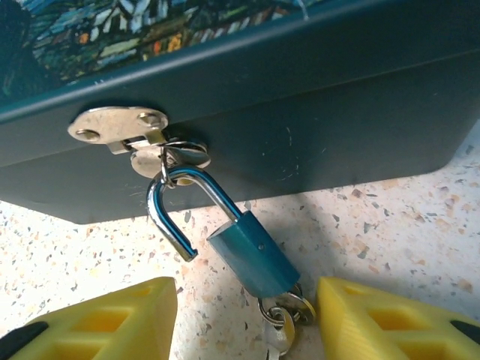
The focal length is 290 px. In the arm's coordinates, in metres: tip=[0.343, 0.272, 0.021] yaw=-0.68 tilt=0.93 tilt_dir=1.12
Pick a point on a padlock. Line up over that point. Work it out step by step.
Padlock: at (242, 243)
Where the gripper would land: (245, 292)
Offset right in the image ≈ 0.004 m
Offset up in the image ≈ 0.011 m
Image right, in the arm's axes = (cos(yaw), sin(yaw)) = (cos(-0.68), sin(-0.68)) = (0.778, -0.629)
Image up, in the arm's axes = (-sin(yaw), cos(yaw)) = (0.629, 0.778)
Move = offset right · image right + offset up · image up = 0.004 · (0.778, -0.629) + 0.011 · (0.629, 0.778) = (0.010, 0.006) m
Target = tip + move = (0.343, 0.272) + (0.010, 0.006) = (0.353, 0.278) m
Distance to move = √(0.010² + 0.006²) = 0.012 m
Lined up to begin with (within 0.02 m)? 0.012 < 0.02, so yes
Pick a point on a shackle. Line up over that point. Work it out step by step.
Shackle: at (193, 174)
Where the gripper would land: (245, 292)
Offset right in the image ≈ -0.006 m
Offset up in the image ≈ 0.028 m
Image right, in the arm's axes = (cos(yaw), sin(yaw)) = (cos(-0.68), sin(-0.68)) = (0.778, -0.629)
Image up, in the arm's axes = (-sin(yaw), cos(yaw)) = (0.629, 0.778)
Move = offset right · image right + offset up · image up = -0.006 · (0.778, -0.629) + 0.028 · (0.629, 0.778) = (0.013, 0.026) m
Target = tip + move = (0.343, 0.272) + (0.013, 0.026) = (0.356, 0.298) m
Distance to move = √(0.013² + 0.026²) = 0.029 m
Lined up to begin with (within 0.02 m)? 0.029 ≥ 0.02, so no
